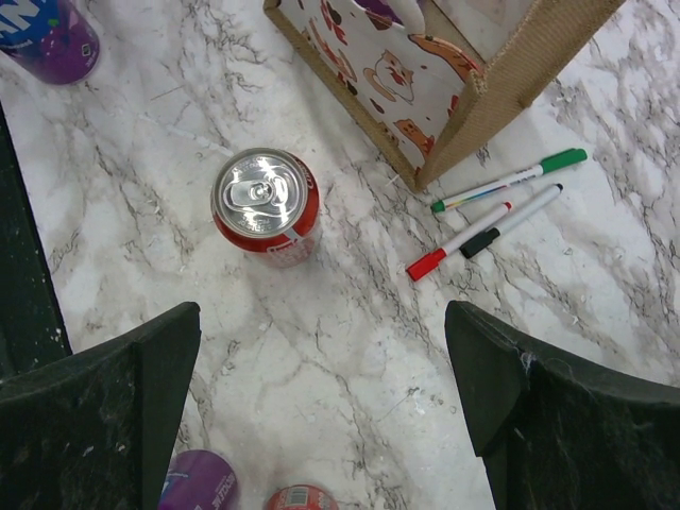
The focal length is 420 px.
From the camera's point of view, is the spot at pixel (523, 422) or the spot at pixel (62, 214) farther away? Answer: the spot at pixel (62, 214)
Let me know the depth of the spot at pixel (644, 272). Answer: approx. 355 mm
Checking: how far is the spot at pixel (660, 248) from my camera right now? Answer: approx. 359 mm
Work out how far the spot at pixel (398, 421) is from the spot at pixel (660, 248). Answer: approx. 270 mm
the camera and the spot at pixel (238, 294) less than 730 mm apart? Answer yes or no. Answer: yes
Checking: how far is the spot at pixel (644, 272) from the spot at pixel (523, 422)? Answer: approx. 347 mm
